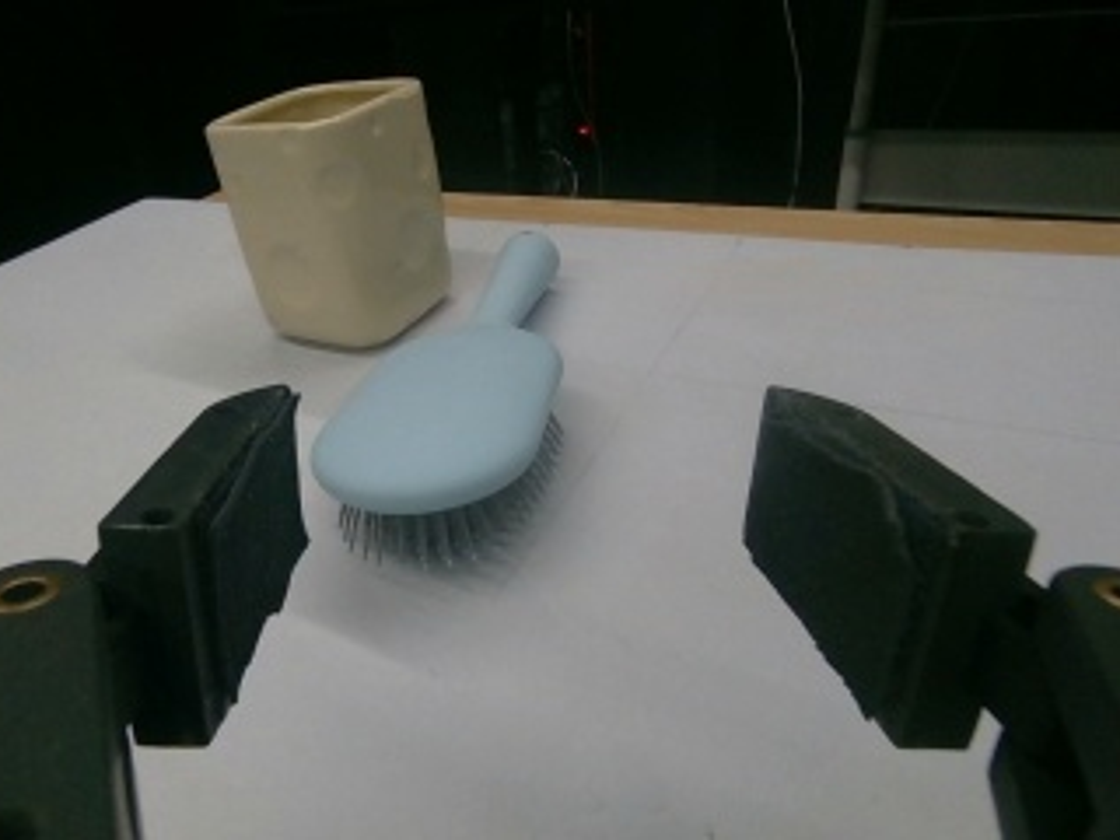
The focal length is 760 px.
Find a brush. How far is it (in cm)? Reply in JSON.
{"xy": [442, 439], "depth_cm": 21.8}
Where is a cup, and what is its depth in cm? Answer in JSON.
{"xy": [323, 152], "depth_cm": 30.9}
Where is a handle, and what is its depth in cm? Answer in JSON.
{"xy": [523, 271], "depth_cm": 36.0}
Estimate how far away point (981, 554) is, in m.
0.068
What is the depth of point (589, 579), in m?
0.227
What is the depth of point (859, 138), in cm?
143.2
